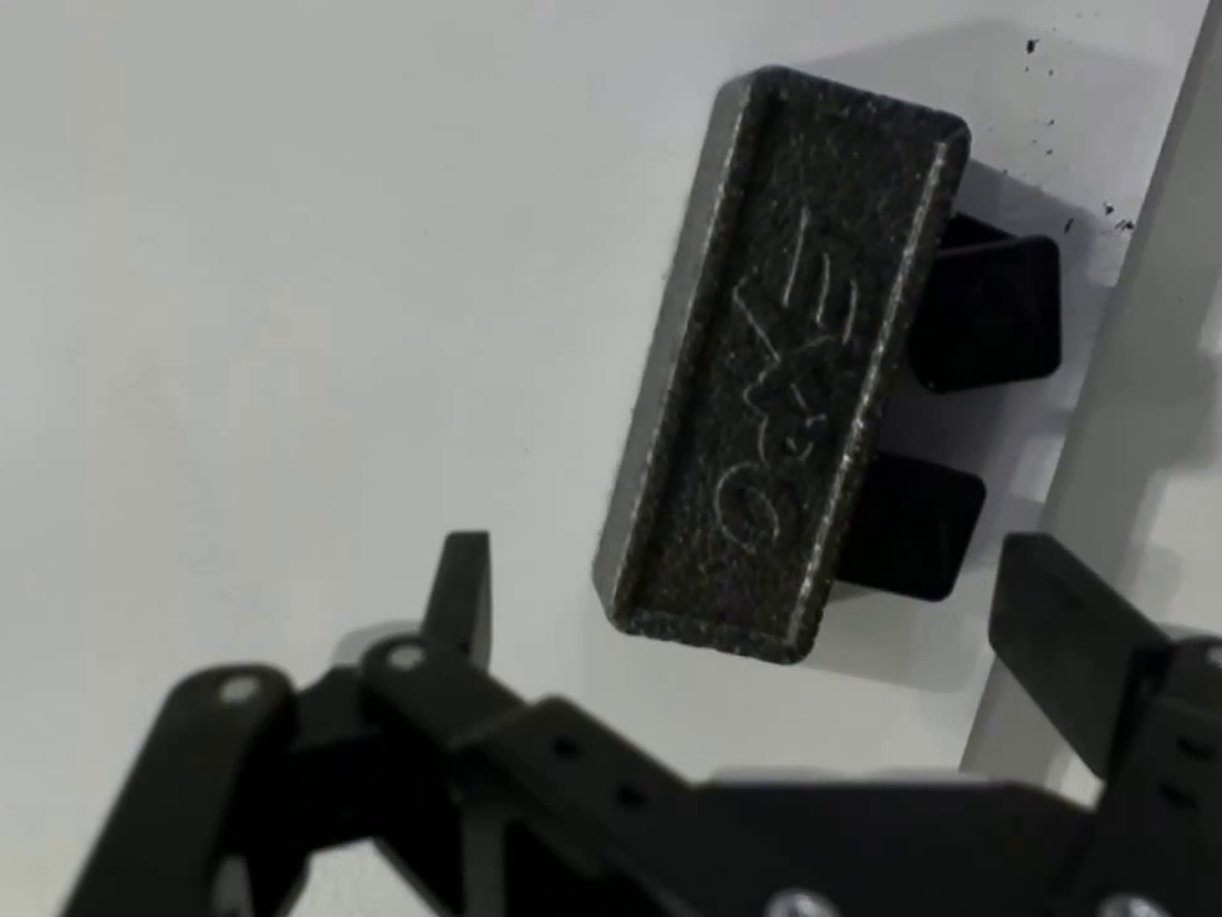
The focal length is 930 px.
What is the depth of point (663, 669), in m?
0.249
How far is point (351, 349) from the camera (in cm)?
22.4
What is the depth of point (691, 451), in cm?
20.7
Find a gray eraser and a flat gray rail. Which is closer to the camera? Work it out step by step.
Gray eraser: at (786, 371), depth ≈ 20.4 cm
Flat gray rail: at (1167, 282), depth ≈ 26.3 cm
Depths: 20.4 < 26.3
Closer to the camera: gray eraser
